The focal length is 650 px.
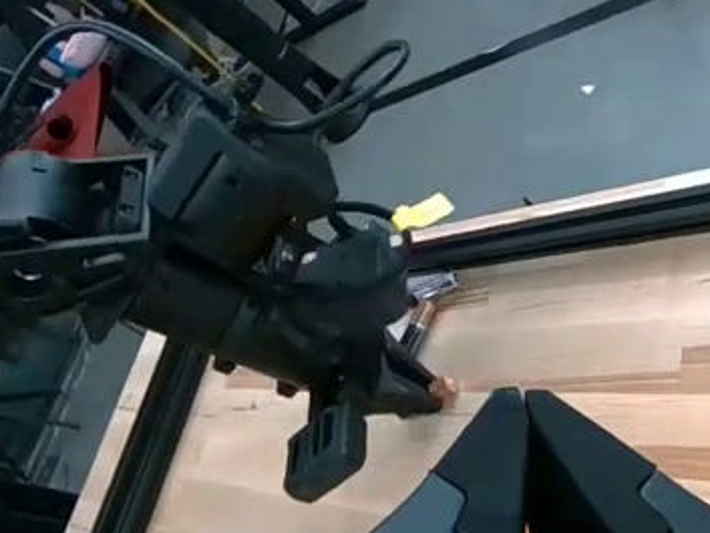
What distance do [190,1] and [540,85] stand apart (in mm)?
1207

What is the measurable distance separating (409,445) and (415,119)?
6.599 feet

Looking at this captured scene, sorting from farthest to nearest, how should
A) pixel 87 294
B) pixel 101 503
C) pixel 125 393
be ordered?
pixel 125 393, pixel 101 503, pixel 87 294

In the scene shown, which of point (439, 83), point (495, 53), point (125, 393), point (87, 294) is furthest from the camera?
point (439, 83)

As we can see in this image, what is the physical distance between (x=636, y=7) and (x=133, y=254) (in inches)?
72.50

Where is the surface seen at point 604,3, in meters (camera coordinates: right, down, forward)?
(0.734, -0.778, 1.866)

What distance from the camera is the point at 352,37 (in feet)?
10.050

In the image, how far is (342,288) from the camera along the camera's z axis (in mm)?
360

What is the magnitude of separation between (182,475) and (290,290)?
1.248 ft

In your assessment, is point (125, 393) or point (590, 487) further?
point (125, 393)

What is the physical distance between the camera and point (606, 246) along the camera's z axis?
0.399m

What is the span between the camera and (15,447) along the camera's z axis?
344.6 cm

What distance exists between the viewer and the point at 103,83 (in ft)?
7.440

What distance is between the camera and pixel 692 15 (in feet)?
5.204

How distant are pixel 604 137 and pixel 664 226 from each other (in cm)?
137.1

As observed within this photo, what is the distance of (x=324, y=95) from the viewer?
2.629m

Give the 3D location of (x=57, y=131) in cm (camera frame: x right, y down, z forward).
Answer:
(-91.4, -41.7, 225.8)

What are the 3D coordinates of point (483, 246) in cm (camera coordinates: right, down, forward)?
(9.3, -1.4, 46.4)

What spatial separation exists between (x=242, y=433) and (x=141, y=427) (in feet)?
0.554

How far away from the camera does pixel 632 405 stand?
1.105 feet

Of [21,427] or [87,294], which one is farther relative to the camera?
[21,427]

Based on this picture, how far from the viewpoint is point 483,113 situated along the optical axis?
6.737ft

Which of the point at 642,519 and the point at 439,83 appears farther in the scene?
the point at 439,83
